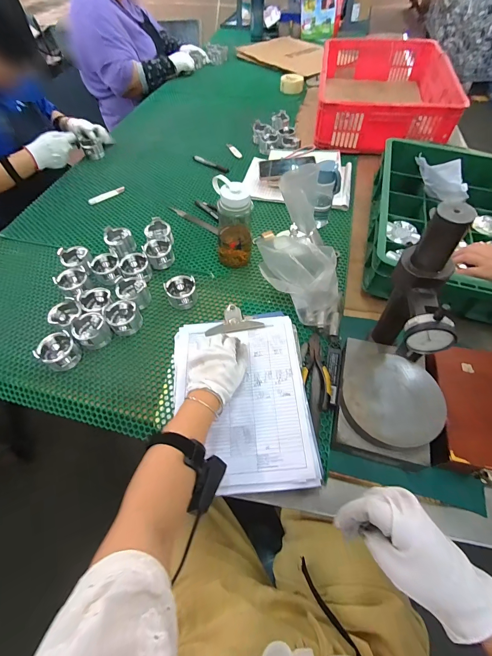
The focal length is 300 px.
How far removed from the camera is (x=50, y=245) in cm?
77.5

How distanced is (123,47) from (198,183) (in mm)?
1022

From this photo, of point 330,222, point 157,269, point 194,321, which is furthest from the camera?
point 330,222

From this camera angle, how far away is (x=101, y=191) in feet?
3.01

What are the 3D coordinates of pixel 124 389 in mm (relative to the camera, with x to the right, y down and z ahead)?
(-226, 114, 555)

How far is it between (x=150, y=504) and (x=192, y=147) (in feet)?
3.59

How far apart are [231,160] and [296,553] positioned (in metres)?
1.07

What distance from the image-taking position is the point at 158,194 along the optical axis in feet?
2.93

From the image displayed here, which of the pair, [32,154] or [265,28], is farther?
[265,28]

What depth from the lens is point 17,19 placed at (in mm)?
748

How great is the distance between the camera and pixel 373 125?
91.4 cm

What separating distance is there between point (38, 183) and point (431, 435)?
1.18 meters

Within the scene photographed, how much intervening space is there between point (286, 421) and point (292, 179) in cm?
48.5

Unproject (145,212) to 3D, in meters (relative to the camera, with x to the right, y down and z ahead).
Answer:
(-0.287, -0.327, 0.847)

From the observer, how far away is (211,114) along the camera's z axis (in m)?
1.19

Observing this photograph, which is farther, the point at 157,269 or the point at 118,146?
the point at 118,146

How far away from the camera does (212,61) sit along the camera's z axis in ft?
5.02

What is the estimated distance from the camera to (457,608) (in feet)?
0.84

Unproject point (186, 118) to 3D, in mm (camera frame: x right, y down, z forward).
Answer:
(-238, -839, 1192)

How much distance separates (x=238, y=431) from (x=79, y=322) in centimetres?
38.6

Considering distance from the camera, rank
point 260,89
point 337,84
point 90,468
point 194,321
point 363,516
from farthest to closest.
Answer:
1. point 90,468
2. point 260,89
3. point 337,84
4. point 194,321
5. point 363,516

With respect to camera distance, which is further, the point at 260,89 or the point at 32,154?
the point at 260,89

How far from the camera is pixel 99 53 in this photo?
1385 millimetres
